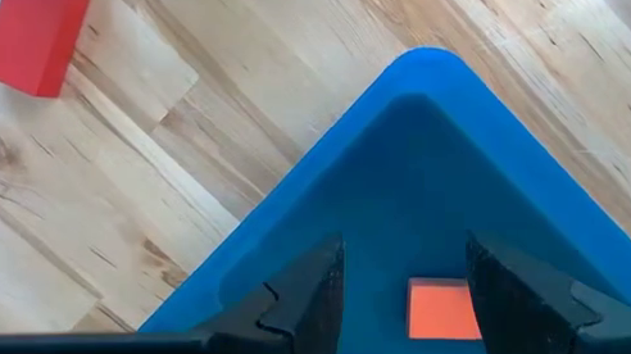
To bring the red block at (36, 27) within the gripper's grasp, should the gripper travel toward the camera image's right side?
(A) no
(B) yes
(A)
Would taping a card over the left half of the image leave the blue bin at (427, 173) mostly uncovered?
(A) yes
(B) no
(A)
